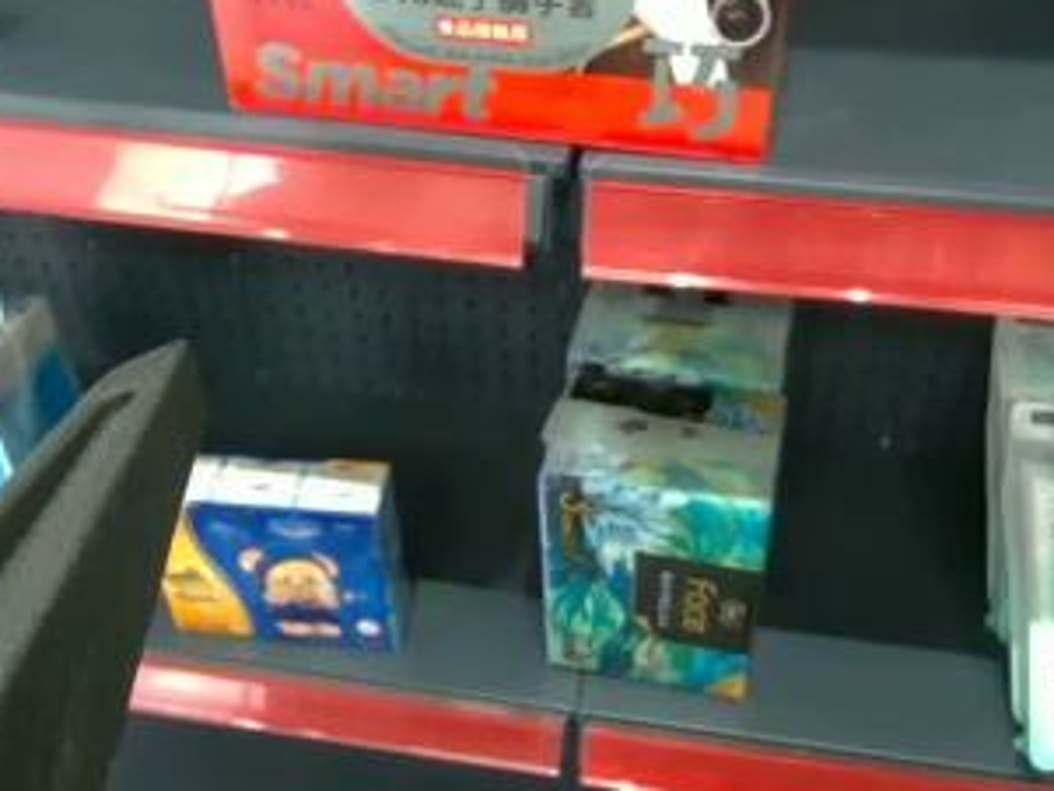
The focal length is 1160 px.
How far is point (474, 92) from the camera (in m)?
0.478
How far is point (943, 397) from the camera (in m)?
0.890
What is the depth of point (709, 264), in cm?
47.2
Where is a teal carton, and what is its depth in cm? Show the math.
Position in the image: (677, 358)
Edges: (568, 348), (785, 366)
Apparent size = √((785 − 568)² + (366 − 348)²) = 218 px
Physical size ≈ 13.1 cm
Depth = focal length × physical size ÷ apparent size = 1160 × 13.1 ÷ 218 = 69.7 cm
